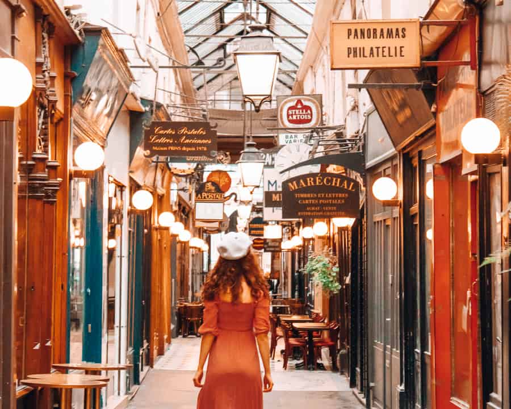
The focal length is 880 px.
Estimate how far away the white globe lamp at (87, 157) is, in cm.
865.6
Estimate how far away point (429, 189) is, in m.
9.68
